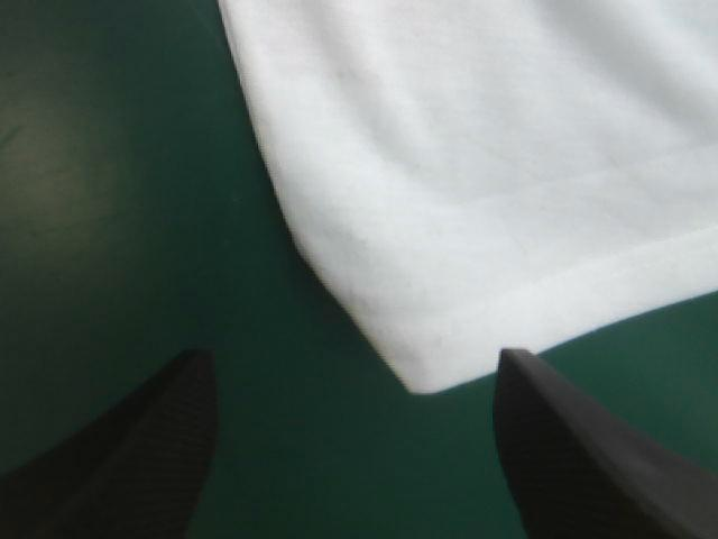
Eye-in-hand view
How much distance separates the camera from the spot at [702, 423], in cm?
20.0 cm.
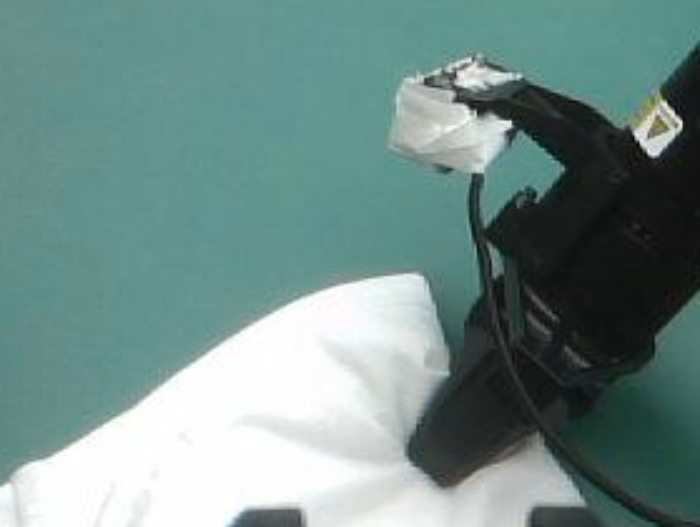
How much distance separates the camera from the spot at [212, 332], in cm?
50.1 cm.
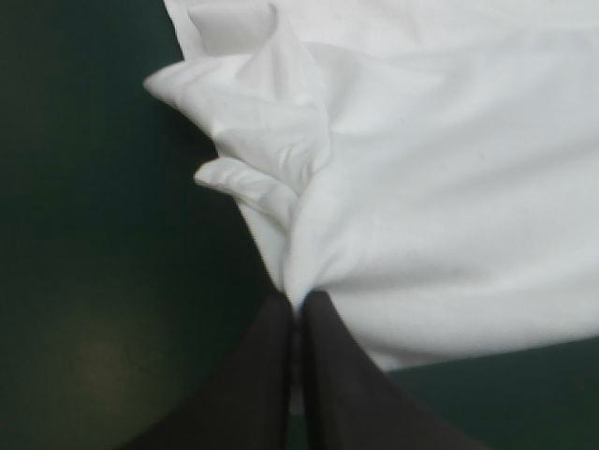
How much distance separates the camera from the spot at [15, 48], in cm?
27.4 cm.
